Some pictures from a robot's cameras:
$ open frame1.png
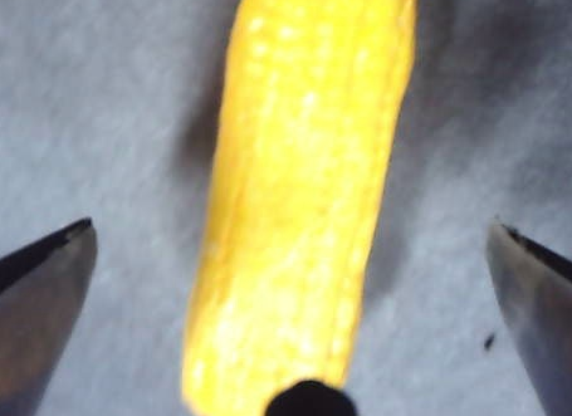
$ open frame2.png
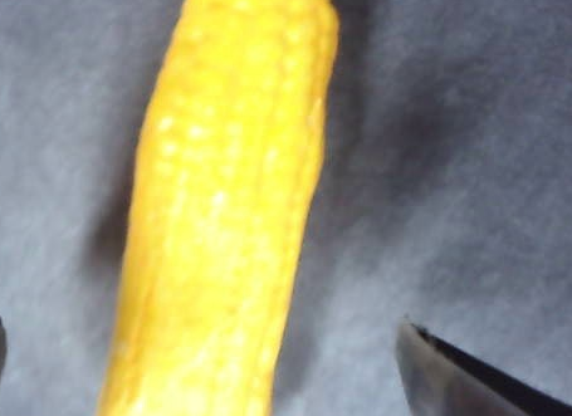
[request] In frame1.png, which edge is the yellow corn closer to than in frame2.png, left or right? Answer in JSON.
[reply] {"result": "right"}
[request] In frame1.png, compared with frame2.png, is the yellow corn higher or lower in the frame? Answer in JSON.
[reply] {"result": "higher"}
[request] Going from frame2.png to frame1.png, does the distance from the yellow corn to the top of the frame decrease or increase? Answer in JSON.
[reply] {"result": "decrease"}
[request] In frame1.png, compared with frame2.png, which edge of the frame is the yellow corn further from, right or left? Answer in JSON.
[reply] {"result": "left"}
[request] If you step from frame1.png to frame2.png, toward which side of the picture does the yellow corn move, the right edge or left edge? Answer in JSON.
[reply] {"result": "left edge"}
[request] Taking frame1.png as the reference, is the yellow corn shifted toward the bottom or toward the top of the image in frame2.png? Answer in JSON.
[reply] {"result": "toward the bottom"}
